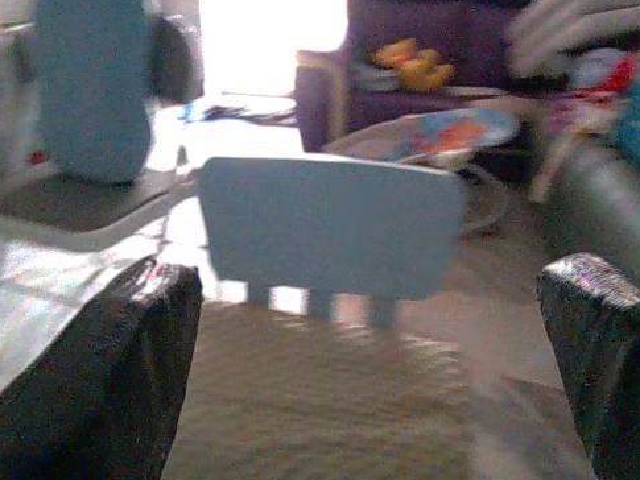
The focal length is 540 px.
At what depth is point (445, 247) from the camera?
2.289 ft

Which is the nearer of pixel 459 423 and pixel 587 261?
pixel 587 261

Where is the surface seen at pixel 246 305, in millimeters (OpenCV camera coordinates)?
(-104, 94, 763)

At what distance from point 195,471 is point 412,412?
0.248 m

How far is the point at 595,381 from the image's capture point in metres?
0.080

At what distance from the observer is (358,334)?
726 millimetres

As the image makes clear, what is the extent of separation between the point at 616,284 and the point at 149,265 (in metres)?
0.076

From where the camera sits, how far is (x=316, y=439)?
578 mm

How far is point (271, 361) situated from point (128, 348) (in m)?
0.620

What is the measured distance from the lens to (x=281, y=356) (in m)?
0.681

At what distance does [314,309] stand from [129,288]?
2.218 ft

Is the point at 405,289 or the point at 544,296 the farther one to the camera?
the point at 405,289

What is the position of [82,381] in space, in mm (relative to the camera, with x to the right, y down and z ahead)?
(-28, 17, 62)

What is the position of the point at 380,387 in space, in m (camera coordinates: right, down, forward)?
(0.074, 0.179, 0.643)

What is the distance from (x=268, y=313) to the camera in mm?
753

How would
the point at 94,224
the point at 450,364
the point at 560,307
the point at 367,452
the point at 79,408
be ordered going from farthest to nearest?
1. the point at 94,224
2. the point at 450,364
3. the point at 367,452
4. the point at 560,307
5. the point at 79,408

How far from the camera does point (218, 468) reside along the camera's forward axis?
0.565 m

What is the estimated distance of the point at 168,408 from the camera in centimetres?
8.3

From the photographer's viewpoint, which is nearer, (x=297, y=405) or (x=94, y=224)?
(x=297, y=405)

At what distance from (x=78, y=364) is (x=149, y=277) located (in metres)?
0.023

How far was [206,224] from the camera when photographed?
28.38 inches

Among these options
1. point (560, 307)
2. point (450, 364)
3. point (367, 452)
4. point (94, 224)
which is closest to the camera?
point (560, 307)

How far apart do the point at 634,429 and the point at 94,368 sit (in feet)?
0.236
